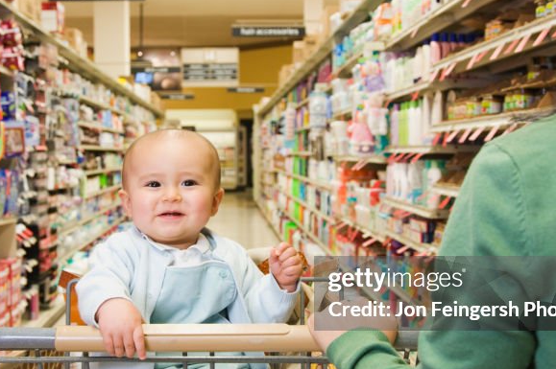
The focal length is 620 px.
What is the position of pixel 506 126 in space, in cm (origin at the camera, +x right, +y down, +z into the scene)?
(85, -22, 240)

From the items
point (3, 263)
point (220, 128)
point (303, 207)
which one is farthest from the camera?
point (220, 128)

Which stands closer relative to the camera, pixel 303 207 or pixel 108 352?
pixel 108 352

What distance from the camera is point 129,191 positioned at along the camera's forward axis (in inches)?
60.1

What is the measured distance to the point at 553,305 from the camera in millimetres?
667

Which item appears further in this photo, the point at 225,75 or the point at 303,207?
the point at 225,75

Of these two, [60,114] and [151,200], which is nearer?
[151,200]

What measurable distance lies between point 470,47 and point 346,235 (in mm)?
2675

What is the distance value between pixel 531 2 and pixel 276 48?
55.6 feet

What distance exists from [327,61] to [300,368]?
209 inches

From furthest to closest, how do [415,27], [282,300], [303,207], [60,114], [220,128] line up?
[220,128]
[303,207]
[60,114]
[415,27]
[282,300]

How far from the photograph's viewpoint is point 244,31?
1080 cm

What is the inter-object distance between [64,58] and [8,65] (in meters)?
2.05

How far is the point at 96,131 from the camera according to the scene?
7.93 meters

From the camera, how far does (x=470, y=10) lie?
9.47 ft

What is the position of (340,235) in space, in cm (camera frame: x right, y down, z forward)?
(52, 43, 530)

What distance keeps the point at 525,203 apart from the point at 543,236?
4cm

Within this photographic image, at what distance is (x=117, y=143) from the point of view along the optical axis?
9078 millimetres

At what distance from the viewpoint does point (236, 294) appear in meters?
1.52

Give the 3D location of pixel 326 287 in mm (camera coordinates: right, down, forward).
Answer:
(98, 216, 1310)

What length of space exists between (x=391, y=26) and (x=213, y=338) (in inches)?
126

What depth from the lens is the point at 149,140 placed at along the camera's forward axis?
1.49m

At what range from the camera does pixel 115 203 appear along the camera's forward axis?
9.07m
